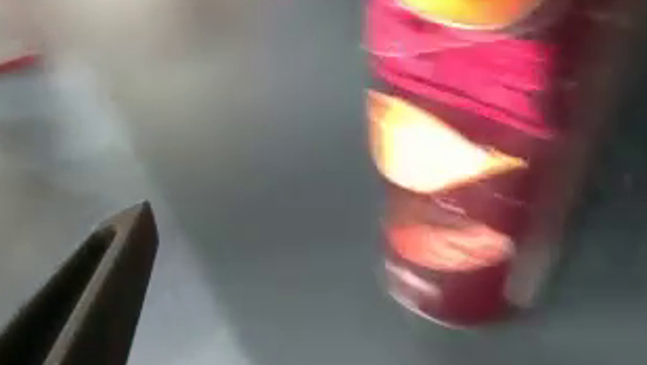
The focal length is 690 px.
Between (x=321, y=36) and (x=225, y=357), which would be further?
(x=321, y=36)

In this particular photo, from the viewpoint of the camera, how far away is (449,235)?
233mm

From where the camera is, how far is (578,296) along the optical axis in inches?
11.05

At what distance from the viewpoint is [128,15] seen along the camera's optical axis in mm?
425

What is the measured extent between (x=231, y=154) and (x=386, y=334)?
127mm

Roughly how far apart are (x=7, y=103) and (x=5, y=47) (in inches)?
1.23

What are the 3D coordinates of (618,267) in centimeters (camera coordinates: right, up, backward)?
(12.8, -3.7, -28.5)

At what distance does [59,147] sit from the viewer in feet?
1.179

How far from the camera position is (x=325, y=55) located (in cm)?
39.8

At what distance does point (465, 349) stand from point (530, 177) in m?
0.100

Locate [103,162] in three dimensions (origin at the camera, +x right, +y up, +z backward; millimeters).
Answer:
(-109, 9, -352)

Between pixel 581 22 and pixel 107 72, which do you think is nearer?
pixel 581 22

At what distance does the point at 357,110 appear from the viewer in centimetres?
36.9

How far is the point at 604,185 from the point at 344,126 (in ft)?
0.442

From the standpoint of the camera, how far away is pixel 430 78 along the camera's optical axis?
0.615 ft

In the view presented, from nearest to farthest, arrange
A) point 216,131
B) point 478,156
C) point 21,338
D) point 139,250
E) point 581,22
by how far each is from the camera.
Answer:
point 21,338 → point 139,250 → point 581,22 → point 478,156 → point 216,131

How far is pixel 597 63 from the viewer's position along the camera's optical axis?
0.567ft

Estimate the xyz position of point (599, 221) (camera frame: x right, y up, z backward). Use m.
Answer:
(0.123, -0.017, -0.294)

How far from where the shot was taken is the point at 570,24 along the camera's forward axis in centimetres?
16.0

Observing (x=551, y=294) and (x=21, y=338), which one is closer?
(x=21, y=338)

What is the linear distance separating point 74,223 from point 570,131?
23.4 cm

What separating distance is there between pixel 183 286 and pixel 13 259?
80 millimetres

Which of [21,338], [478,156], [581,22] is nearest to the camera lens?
[21,338]
